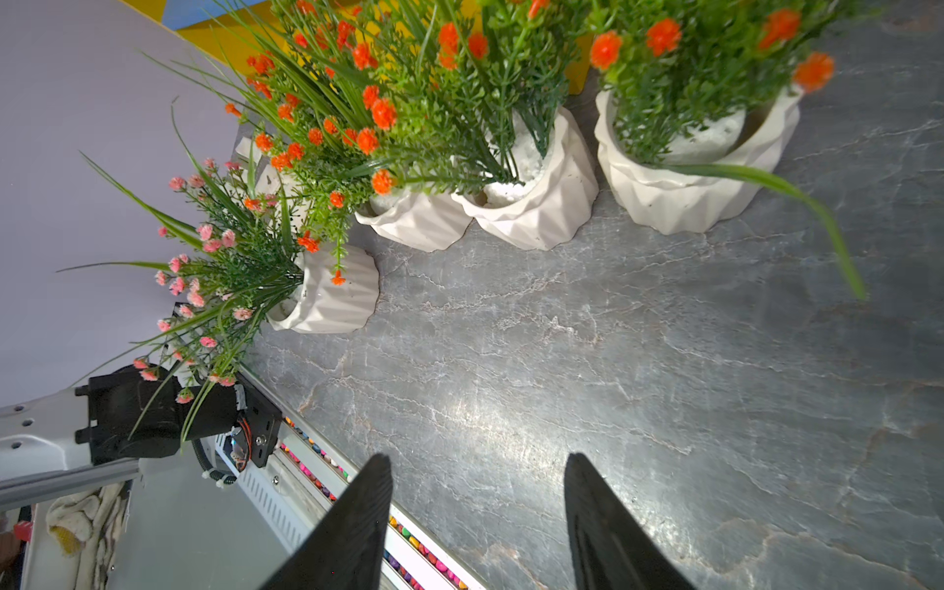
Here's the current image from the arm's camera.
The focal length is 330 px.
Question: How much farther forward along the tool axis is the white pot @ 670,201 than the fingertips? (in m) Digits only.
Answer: 0.109

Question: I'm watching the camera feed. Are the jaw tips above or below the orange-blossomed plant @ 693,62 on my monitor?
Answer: below

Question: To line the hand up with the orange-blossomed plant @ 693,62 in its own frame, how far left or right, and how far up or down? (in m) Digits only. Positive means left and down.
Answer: (-0.077, -0.102)

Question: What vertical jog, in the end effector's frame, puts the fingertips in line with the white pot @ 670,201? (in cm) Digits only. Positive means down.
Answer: -4.8

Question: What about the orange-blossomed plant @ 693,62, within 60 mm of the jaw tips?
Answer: nope

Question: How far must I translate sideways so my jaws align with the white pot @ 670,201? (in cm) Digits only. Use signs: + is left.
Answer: -9.9

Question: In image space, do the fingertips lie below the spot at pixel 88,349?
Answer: yep

